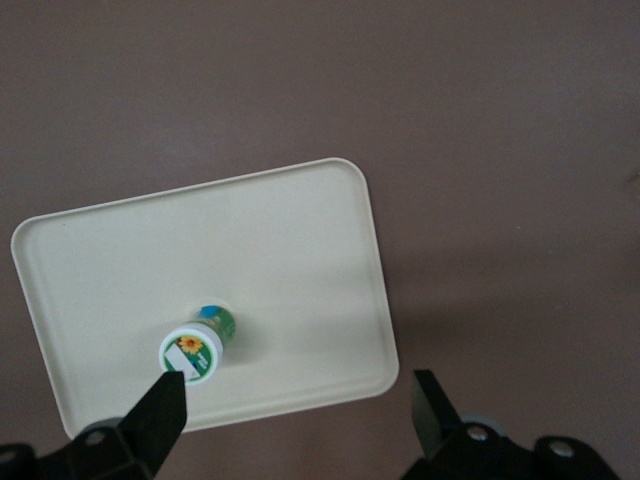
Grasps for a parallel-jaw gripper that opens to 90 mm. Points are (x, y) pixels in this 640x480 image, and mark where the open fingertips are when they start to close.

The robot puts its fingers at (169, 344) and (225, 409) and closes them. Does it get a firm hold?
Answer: No

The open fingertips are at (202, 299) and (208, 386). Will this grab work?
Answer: Yes

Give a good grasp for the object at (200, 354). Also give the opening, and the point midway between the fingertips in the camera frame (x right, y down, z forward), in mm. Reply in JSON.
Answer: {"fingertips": [[169, 318], [231, 363]], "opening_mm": 75, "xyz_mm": [-121, 98, 375]}

